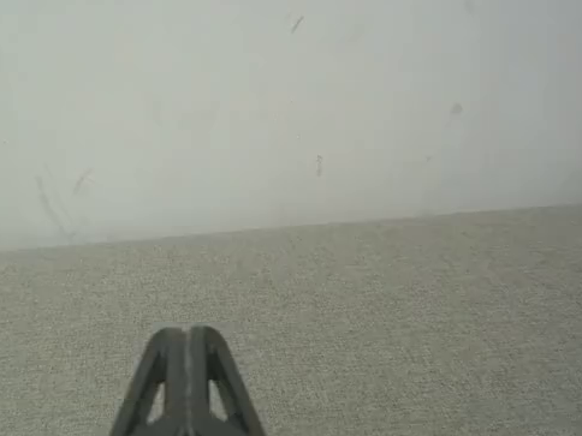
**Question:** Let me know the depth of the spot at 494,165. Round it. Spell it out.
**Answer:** Twenty-four inches

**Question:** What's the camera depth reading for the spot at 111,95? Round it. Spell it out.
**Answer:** Twenty inches

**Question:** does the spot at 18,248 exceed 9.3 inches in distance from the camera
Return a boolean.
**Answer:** True

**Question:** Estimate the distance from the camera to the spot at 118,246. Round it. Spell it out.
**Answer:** Seventeen inches

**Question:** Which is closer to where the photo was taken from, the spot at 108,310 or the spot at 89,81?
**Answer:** The spot at 108,310

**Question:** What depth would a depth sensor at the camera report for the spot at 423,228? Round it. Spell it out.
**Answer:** Eighteen inches

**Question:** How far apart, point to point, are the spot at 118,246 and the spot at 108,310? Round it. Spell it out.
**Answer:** Four inches

